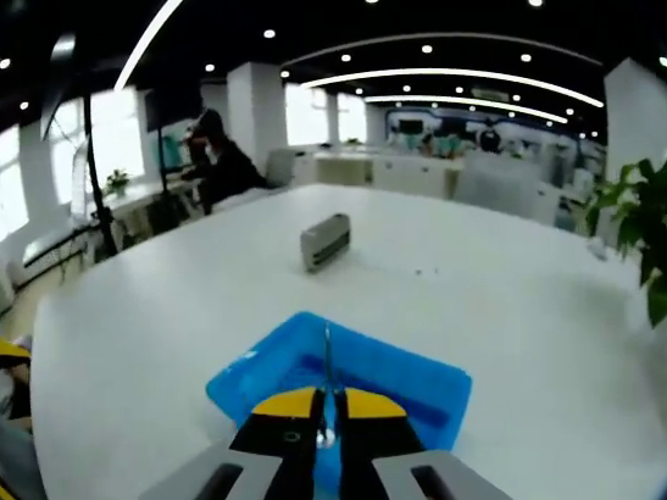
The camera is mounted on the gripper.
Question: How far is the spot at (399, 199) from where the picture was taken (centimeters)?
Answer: About 86.3cm

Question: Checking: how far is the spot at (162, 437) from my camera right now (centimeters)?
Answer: About 14.6cm

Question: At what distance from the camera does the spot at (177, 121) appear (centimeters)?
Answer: About 135.3cm

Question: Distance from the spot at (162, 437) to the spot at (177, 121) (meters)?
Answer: About 1.830m

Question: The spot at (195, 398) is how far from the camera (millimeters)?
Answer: About 195mm

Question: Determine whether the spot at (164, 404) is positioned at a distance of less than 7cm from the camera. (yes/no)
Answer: No

